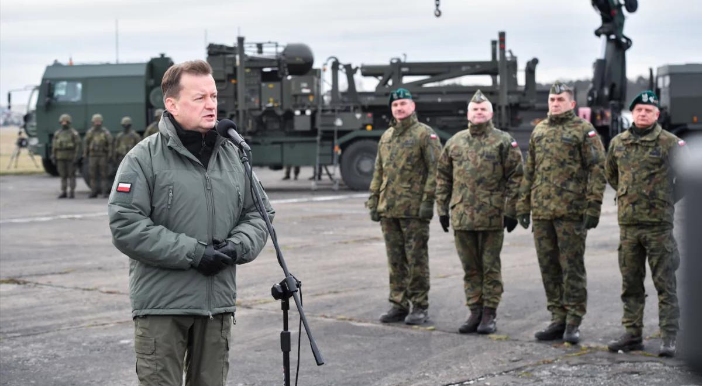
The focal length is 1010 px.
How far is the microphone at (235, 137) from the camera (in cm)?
405.9
